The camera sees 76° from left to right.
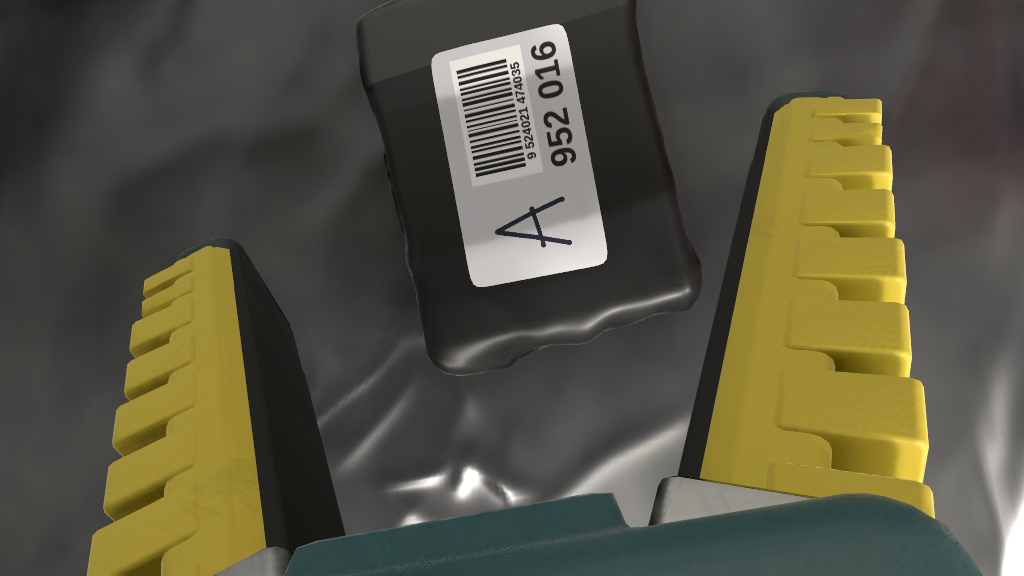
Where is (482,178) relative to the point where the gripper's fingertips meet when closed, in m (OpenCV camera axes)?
(-0.006, -0.016, 0.030)

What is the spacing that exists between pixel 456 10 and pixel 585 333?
0.090 metres

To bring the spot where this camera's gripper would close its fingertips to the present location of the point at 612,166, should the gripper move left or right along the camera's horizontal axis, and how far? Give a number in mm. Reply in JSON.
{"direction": "right", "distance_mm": 27}

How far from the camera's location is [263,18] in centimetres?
22.6

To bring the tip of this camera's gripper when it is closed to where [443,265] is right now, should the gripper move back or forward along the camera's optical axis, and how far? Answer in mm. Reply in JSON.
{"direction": "forward", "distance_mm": 32}

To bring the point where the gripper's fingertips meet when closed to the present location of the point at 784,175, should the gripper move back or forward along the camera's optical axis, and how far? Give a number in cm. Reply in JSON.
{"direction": "back", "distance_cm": 3.9}

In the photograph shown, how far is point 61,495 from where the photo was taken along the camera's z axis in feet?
0.790

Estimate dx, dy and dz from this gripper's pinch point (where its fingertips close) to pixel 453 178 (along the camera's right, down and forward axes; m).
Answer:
(-0.013, -0.016, 0.031)

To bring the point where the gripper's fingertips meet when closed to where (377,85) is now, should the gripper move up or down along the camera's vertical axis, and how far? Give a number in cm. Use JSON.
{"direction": "up", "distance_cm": 4.1}

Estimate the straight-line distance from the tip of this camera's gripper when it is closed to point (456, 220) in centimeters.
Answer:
3.4

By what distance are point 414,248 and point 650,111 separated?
0.070 meters

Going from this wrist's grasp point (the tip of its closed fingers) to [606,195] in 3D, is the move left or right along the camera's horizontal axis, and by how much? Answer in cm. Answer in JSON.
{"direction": "right", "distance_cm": 2.6}

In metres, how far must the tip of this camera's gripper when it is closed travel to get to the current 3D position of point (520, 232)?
0.029

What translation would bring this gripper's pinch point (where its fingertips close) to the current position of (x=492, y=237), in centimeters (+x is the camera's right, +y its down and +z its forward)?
(-0.3, 0.0, 3.0)

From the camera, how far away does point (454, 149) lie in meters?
0.171

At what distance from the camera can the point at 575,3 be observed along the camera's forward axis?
0.165 m

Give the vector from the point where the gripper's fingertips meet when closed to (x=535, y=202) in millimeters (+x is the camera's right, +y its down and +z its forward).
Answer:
(8, -9, 28)

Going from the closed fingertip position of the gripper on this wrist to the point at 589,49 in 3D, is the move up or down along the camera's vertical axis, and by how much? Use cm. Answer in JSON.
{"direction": "up", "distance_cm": 4.7}

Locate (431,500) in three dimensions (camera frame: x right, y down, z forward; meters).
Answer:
(-0.027, 0.072, 0.221)

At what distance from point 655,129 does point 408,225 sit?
68 mm
